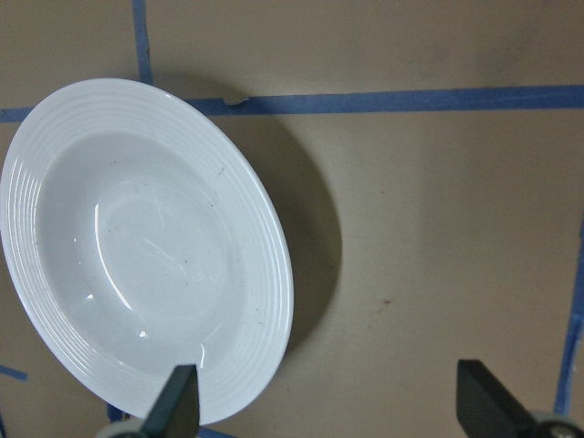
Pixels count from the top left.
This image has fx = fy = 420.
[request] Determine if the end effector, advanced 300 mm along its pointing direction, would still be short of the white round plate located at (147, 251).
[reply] No.
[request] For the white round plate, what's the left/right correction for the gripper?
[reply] Left by 113 mm.
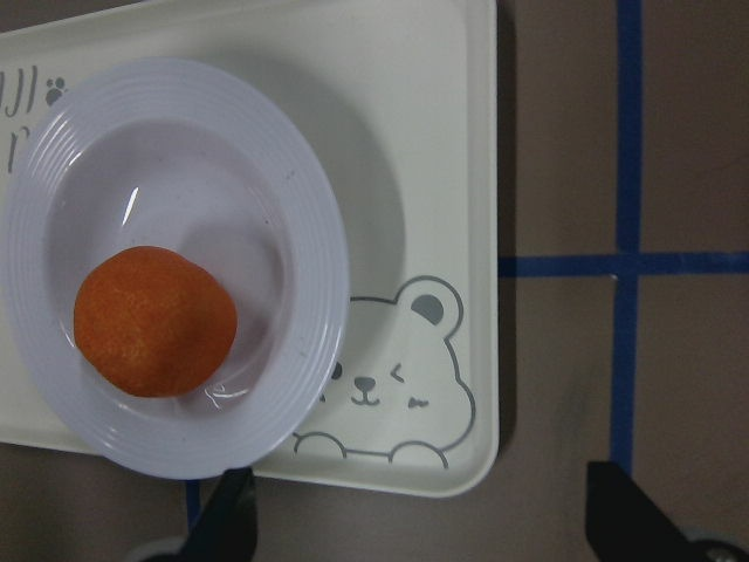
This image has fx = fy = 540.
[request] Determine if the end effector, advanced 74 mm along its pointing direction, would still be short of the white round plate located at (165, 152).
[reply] Yes.
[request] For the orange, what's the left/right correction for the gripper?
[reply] Left by 113 mm.
